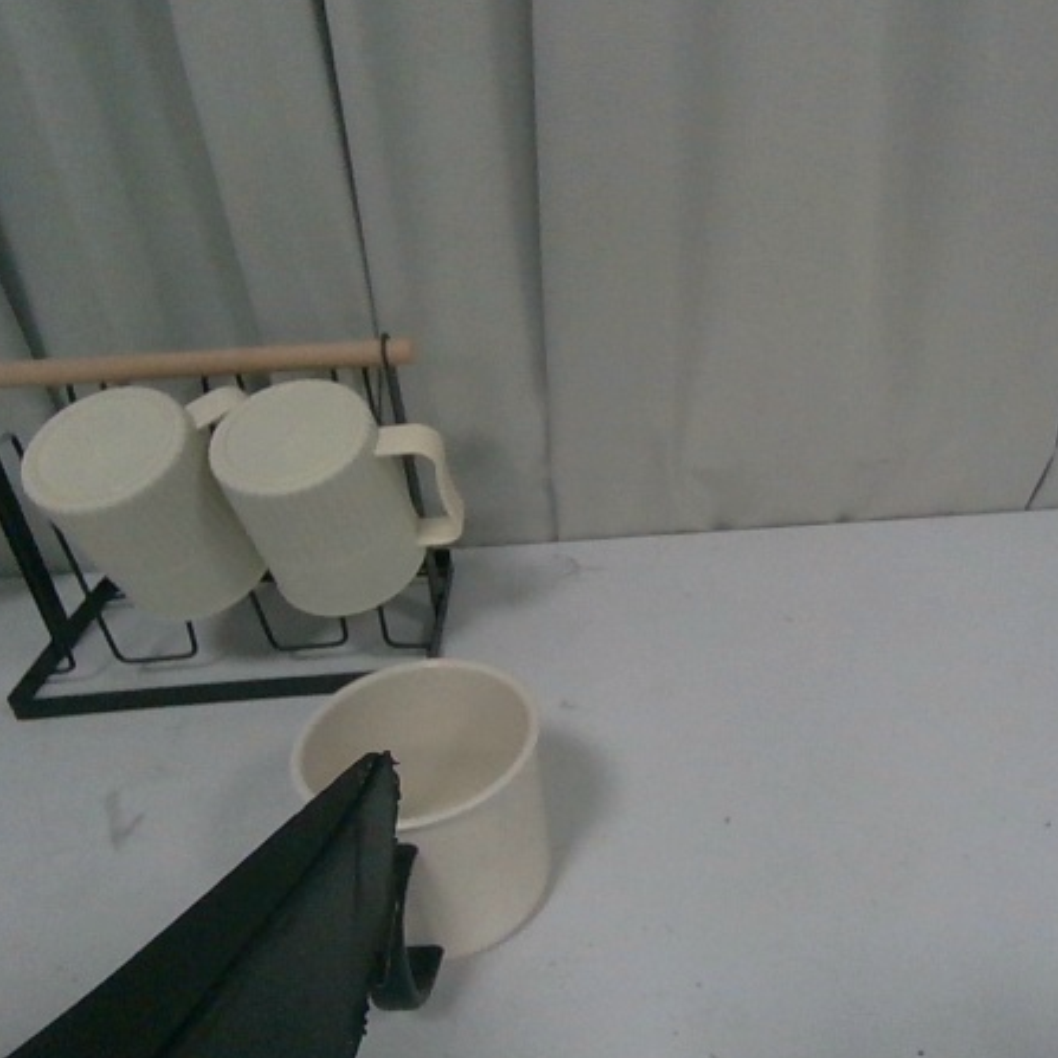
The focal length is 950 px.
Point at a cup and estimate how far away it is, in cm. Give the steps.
Pixel: (457, 725)
Opposite edges: (364, 678), (535, 907)
Apparent size = √((535 - 364)² + (907 - 678)²) = 286 px
Real size ≈ 12.0 cm
Depth = focal length · real size / apparent size = 950 · 12.0 / 286 = 39.9 cm
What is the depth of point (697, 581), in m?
0.616
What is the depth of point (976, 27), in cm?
47.4
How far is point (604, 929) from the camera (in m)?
0.389
